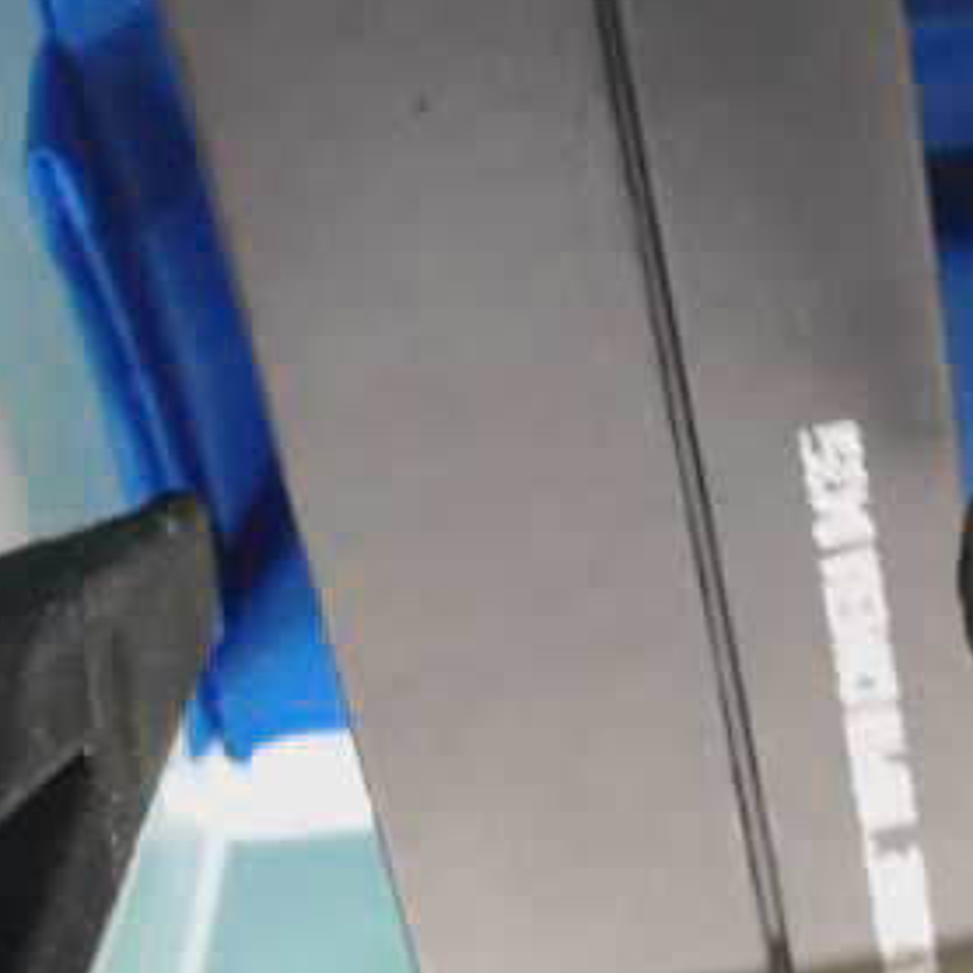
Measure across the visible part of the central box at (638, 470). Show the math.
Actual size ≈ 5.0 cm
Endpoints: (304, 531), (945, 414)
Size in pixels = √((945 − 304)² + (531 − 414)²) = 652 px
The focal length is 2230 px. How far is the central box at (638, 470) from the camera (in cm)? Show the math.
Distance = focal length × actual size ÷ size in pixels = 2230 × 5.0 ÷ 652 = 17.1 cm
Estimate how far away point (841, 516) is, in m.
0.172
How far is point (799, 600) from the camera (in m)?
0.175
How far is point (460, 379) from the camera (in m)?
0.166
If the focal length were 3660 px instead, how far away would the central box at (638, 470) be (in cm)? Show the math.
Distance = focal length × actual size ÷ size in pixels = 3660 × 5.0 ÷ 652 = 28.1 cm
